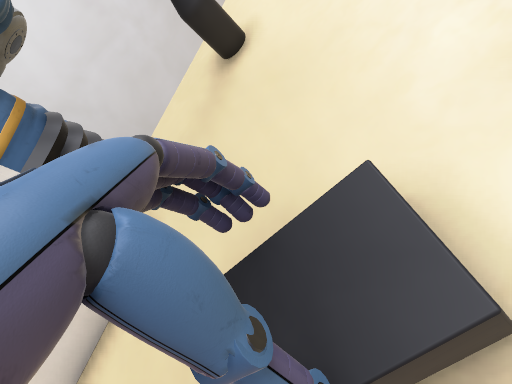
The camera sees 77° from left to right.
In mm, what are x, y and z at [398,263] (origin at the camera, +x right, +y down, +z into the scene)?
(69, 35, 157)

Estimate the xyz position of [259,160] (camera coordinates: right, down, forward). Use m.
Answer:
(0.004, -0.035, 0.355)

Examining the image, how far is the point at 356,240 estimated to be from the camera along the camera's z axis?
0.176 metres

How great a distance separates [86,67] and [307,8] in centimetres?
135.4

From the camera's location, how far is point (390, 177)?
9.64 inches

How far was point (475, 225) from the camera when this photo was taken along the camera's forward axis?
0.195 metres

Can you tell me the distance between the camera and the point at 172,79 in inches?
67.29

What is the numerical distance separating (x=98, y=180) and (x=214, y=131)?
0.364m

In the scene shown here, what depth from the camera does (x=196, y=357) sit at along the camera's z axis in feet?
0.303

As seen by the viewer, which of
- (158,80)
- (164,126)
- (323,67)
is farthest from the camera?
(158,80)

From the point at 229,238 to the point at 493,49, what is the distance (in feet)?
0.885

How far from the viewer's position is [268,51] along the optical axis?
1.446 feet

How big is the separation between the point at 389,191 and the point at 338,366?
9.2cm

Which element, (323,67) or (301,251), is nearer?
(301,251)

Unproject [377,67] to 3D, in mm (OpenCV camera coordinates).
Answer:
(113, -115, 300)

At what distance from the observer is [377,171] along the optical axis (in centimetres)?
18.5

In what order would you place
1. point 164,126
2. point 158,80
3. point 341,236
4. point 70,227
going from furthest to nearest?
point 158,80
point 164,126
point 341,236
point 70,227

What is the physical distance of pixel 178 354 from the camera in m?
0.091

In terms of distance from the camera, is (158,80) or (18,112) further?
(158,80)

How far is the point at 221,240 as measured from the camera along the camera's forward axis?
341 mm

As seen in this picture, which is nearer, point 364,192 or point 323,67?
point 364,192

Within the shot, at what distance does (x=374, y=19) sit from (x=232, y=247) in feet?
0.897

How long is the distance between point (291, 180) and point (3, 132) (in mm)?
671
